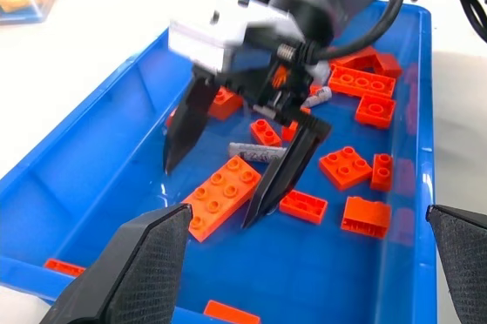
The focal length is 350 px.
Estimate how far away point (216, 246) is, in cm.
22.6
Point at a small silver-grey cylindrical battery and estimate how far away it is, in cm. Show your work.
Location: (324, 94)
Edge pixels: (307, 107), (330, 89)
Size in the image = sqrt((330 - 307)^2 + (107 - 89)^2) = 29 px
Real size ≈ 2.8 cm
Distance = focal length * real size / size in the image = 350 * 2.8 / 29 = 33.8 cm
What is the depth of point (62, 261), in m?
0.209
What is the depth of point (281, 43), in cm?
17.1
